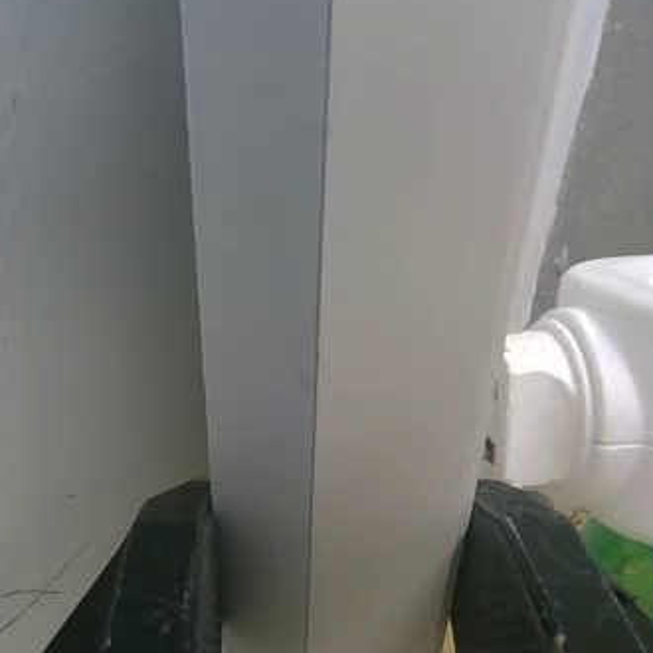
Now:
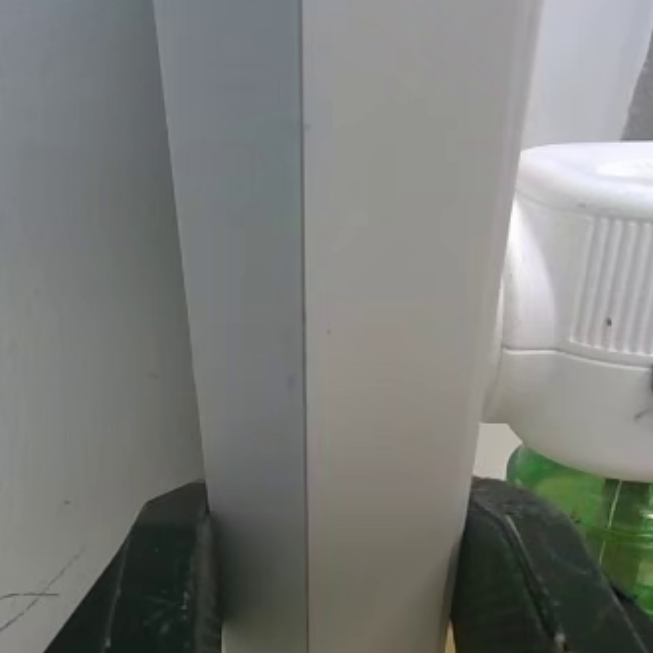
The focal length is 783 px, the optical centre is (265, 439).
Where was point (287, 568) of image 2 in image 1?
moved
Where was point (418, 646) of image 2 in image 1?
on the gripper
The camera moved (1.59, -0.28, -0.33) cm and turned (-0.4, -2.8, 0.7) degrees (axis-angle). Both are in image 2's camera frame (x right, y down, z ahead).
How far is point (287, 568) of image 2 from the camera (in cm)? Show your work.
Same point in image 1: it moved, so can't triangulate
Estimated depth ≈ 8.3 cm
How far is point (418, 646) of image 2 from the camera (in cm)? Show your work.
Same point in image 1: it moves with the camera, so can't triangulate
Estimated depth ≈ 8.8 cm
